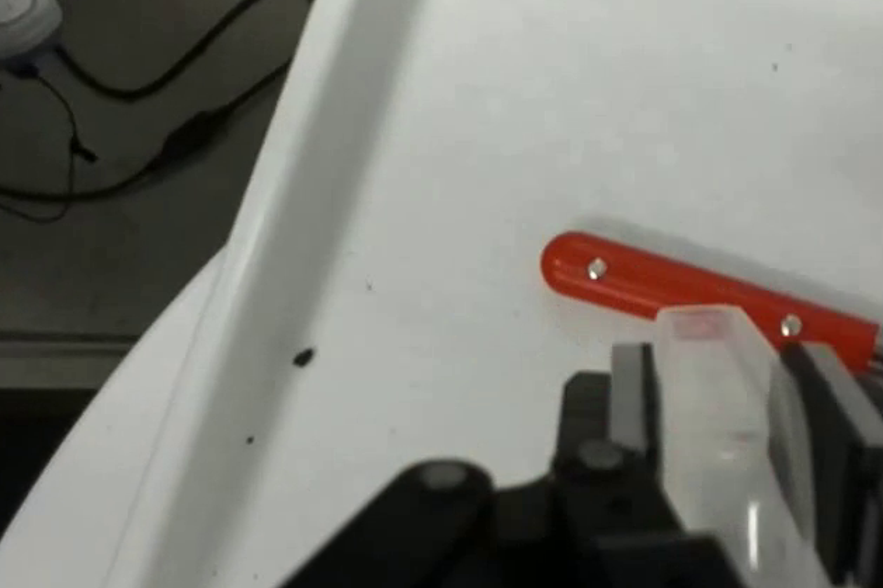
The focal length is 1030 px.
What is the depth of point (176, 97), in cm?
115.0
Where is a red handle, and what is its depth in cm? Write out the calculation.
Position in the image: (600, 271)
Opposite edges: (542, 254), (872, 354)
Size in the image = √((872 - 542)² + (354 - 254)²) = 345 px
Physical size ≈ 8.4 cm
Distance from the camera = focal length × physical size / size in the image = 1030 × 8.4 / 345 = 25.1 cm
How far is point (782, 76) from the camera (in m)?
0.264
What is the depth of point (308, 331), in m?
0.295
